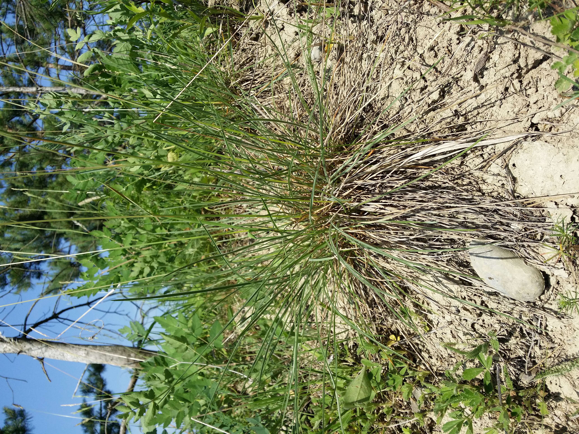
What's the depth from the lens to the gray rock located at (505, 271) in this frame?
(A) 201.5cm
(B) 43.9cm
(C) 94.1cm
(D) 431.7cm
B

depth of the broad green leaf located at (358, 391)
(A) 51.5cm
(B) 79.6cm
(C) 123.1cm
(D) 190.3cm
A

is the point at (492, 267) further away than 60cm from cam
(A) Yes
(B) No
B

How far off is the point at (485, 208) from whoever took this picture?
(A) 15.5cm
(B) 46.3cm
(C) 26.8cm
B

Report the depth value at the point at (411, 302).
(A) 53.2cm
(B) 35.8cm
A

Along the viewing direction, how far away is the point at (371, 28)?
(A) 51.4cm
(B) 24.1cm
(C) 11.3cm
A

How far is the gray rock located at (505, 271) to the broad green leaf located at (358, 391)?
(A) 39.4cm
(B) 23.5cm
B

